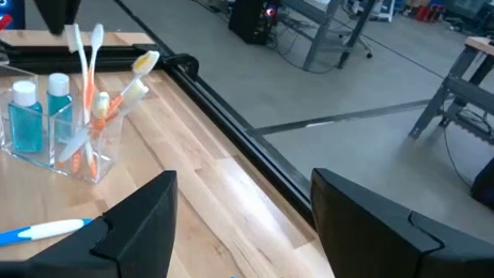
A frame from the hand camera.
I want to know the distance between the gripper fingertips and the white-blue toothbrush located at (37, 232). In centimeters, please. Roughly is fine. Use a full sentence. The Euclidean distance from the gripper fingertips to the white-blue toothbrush located at (37, 232) is 31 centimetres.
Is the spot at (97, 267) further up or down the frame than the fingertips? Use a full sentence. The spot at (97, 267) is further down in the frame.
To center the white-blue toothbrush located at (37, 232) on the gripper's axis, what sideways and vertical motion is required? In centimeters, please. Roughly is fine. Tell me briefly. It's 19 centimetres left and 16 centimetres down.
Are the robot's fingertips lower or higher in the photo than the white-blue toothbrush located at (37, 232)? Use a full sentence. The robot's fingertips are higher in the photo.
